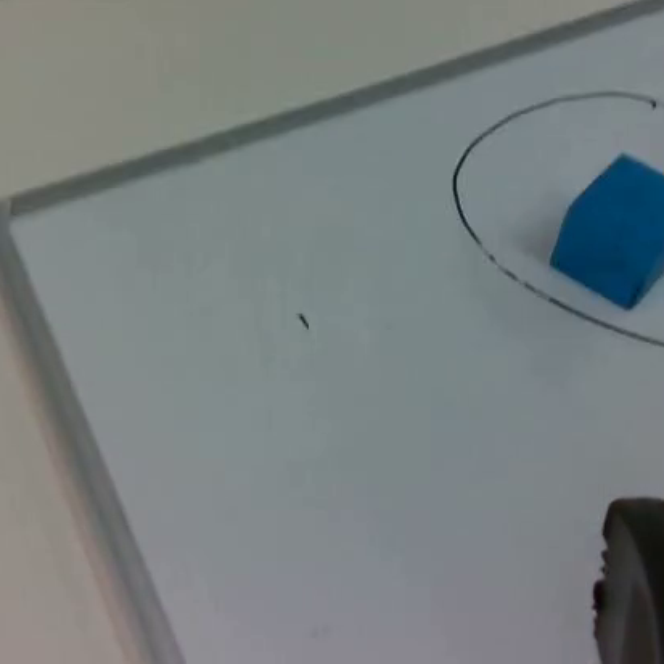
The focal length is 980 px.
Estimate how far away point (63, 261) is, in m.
0.532
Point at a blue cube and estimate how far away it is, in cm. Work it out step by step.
Pixel: (626, 230)
Edge pixels: (590, 290), (657, 171)
Apparent span = √((657 - 590)² + (290 - 171)²) = 137 px
True span ≈ 6.9 cm
Distance = focal length × true span / apparent span = 980 × 6.9 / 137 = 49.4 cm
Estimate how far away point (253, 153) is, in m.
0.587
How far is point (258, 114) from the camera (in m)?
0.613
